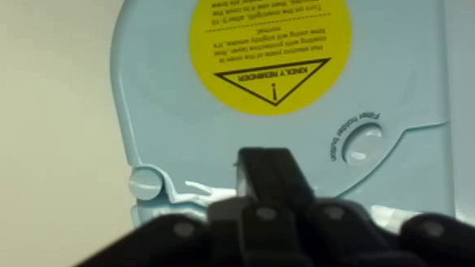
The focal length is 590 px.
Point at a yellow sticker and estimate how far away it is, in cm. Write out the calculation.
Position in the image: (271, 36)
Opposite edges: (188, 36), (351, 36)
Span in pixels = 351 - 188 = 163 px
Real span ≈ 6.4 cm
Distance from the camera = focal length * real span / span in pixels = 590 * 6.4 / 163 = 23.2 cm
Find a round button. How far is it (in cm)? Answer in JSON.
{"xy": [362, 144], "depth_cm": 24.8}
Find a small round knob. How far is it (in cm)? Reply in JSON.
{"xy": [146, 183], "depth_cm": 26.2}
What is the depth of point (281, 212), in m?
0.129
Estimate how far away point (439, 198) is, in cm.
25.6
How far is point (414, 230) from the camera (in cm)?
12.1
